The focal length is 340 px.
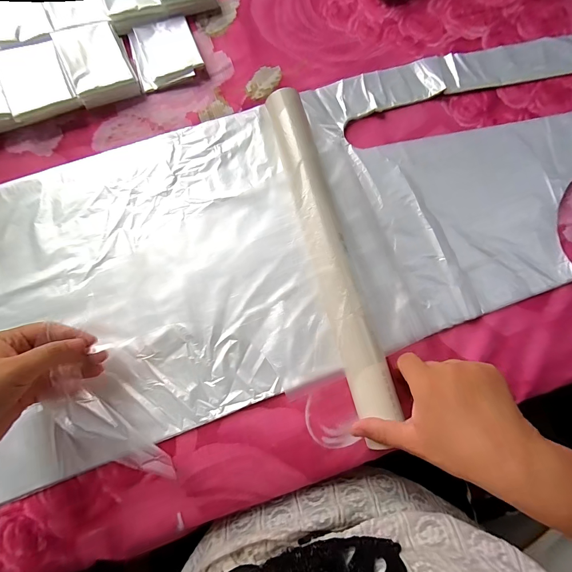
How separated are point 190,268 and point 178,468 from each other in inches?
7.40

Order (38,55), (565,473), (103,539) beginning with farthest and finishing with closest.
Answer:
(38,55)
(103,539)
(565,473)

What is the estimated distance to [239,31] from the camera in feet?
1.343

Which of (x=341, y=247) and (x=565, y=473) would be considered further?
(x=341, y=247)

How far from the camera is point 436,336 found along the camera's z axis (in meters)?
0.339

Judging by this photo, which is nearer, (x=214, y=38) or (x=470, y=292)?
(x=470, y=292)

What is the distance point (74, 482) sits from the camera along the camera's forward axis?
0.996 ft

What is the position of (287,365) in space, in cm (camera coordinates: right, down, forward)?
(0.1, 7.7, 32.4)

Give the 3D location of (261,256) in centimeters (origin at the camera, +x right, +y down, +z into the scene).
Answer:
(-2.6, -3.0, 34.6)

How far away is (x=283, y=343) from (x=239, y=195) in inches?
6.47

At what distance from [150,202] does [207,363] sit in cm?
18.2

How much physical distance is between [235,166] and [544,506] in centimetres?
38.3

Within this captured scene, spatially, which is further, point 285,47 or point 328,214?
point 285,47

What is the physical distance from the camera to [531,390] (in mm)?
328

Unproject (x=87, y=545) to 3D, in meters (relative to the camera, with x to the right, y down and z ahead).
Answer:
(-0.174, 0.228, 0.295)

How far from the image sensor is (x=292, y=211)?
1.151 feet

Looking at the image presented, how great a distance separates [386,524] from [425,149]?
0.369 meters

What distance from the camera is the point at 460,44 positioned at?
1.349ft

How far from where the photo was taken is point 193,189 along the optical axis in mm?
365

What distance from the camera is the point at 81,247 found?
1.134ft

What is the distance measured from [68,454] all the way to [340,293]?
287mm

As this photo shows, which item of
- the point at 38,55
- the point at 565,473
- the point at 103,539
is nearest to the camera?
the point at 565,473

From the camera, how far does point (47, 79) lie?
0.359 m
